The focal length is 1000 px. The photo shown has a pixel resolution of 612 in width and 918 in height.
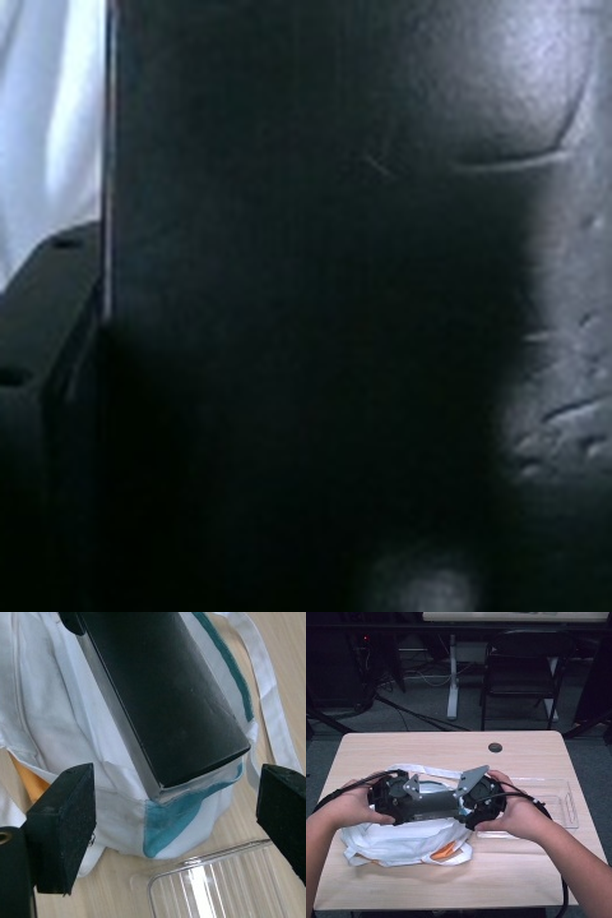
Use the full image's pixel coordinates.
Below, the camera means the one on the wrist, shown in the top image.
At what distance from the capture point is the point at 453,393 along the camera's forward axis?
3.14 inches

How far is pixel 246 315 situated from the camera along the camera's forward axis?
0.262ft

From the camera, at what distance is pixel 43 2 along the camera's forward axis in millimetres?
210

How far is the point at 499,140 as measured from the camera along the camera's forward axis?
0.255 ft

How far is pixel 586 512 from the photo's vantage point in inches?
3.12

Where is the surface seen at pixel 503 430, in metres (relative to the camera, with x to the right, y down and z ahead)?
(0.016, 0.010, 0.080)

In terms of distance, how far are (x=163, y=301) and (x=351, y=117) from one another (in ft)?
0.069

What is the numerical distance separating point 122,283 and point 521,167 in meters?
0.033

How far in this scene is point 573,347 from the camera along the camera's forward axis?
0.260ft

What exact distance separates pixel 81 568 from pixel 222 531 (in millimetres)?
12

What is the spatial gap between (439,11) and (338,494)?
39 millimetres

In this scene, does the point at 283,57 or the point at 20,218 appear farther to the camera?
the point at 20,218

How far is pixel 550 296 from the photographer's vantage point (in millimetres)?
79

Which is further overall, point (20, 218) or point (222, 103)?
point (20, 218)

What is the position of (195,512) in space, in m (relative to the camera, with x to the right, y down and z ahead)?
(-0.009, 0.017, 0.082)

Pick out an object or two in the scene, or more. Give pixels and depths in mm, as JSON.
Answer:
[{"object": "box", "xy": [425, 204], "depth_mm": 78}]

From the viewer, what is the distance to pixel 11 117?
0.708ft
